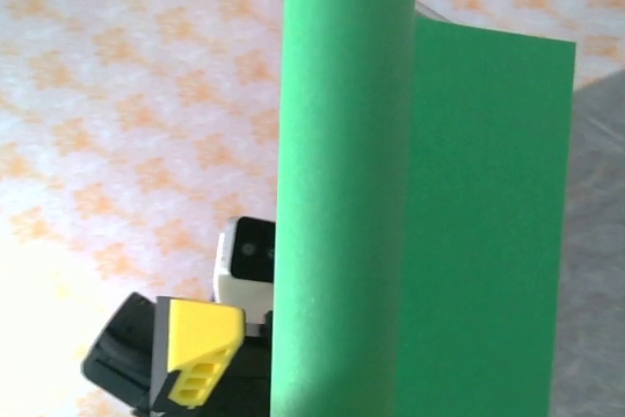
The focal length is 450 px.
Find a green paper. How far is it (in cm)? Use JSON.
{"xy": [344, 109], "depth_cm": 6.1}
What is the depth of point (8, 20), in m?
0.63
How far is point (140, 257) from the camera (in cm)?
67.7
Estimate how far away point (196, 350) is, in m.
0.20
